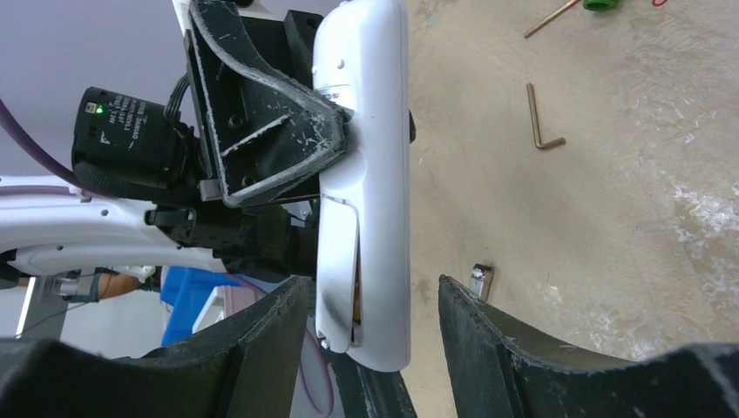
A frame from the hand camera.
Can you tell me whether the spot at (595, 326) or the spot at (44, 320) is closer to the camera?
Going with the spot at (595, 326).
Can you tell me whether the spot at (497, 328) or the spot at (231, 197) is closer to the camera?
Going with the spot at (497, 328).
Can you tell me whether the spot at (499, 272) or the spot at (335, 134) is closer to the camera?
Going with the spot at (335, 134).
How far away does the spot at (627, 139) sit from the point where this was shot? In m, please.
0.242 m, roughly.
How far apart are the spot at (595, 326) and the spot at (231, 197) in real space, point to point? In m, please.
That's roughly 0.228 m.
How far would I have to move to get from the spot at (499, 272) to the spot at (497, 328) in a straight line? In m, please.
My estimate is 0.226 m.
